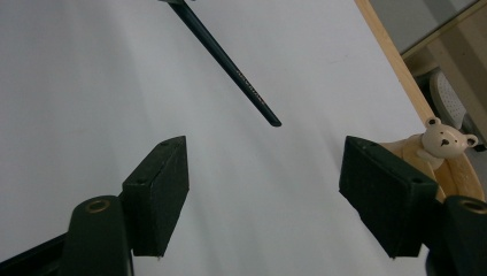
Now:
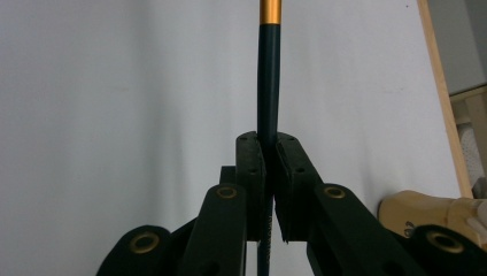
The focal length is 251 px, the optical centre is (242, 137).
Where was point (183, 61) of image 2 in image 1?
[128, 90]
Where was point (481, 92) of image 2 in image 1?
[438, 35]
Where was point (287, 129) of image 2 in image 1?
[243, 122]
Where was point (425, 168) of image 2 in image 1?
[388, 120]
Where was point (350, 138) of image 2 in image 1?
[307, 113]
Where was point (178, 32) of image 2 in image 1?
[117, 66]
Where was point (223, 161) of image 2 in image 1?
[189, 166]
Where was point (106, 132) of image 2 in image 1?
[73, 171]
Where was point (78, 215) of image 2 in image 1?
hidden
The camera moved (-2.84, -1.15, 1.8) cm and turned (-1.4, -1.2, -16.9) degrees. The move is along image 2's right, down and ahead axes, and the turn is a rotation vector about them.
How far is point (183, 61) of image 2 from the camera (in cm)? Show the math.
Same point in image 1: (128, 90)
Lens distortion: small
With the camera's turn undone = (128, 90) rotated by (1.4, 1.2, 16.9) degrees = (153, 54)
Parallax in x = 153 - 183 = -30 px
Pixels from centre = 153 - 242 = -89 px
Depth = (focal length · move right - pixels from centre · move ahead) / parallax = (251 · (-2.84) - (-89) · 1.8) / (-30) = (-712.84 - (-160.2)) / (-30) = -552.64 / (-30) = 18.4 cm
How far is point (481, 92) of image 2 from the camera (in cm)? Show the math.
Same point in image 1: (438, 35)
Lens distortion: small
With the camera's turn undone = (438, 35) rotated by (1.4, 1.2, 16.9) degrees = (471, 90)
Parallax in x = 471 - 481 = -10 px
Pixels from centre = 471 - 242 = 229 px
Depth = (focal length · move right - pixels from centre · move ahead) / parallax = (251 · (-2.84) - 229 · 1.8) / (-10) = (-712.84 - 412.2) / (-10) = -1125.04 / (-10) = 112.5 cm
